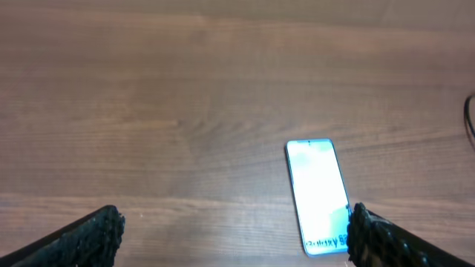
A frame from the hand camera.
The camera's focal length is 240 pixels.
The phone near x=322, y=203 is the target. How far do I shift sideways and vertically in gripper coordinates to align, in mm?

Right: 117 mm; down: 160 mm

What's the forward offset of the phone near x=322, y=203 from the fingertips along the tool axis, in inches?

7.3 in

